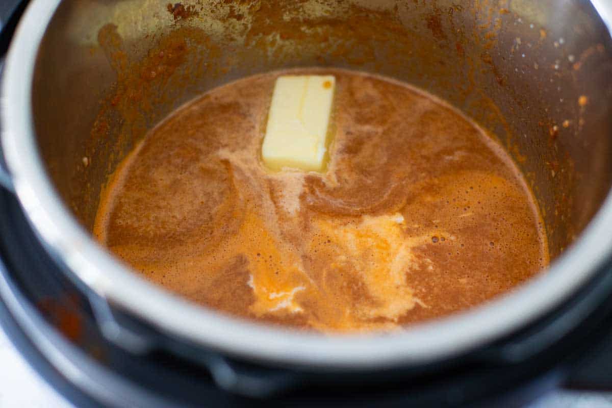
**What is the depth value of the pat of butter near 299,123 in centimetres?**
47.1 cm.

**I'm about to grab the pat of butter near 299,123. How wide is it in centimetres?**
3.1 cm.

